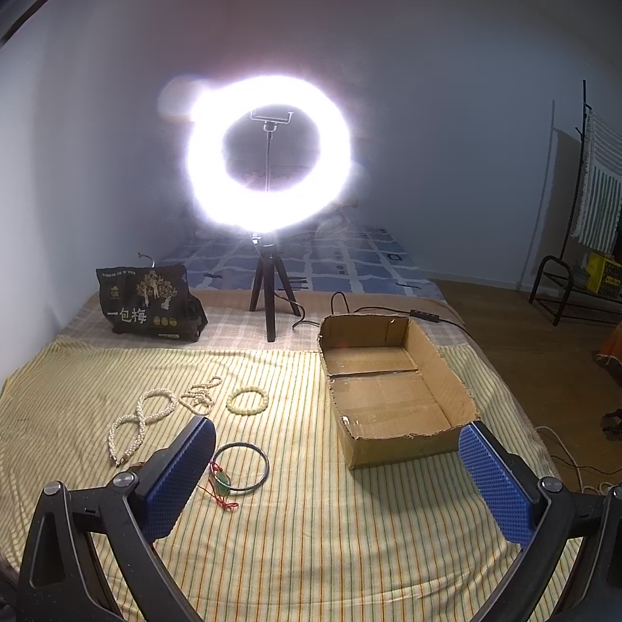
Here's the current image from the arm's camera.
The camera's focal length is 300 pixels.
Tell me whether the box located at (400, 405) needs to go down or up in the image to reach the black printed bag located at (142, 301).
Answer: Up.
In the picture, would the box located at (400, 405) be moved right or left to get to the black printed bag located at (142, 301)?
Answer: Left.
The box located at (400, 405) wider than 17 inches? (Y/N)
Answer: N.
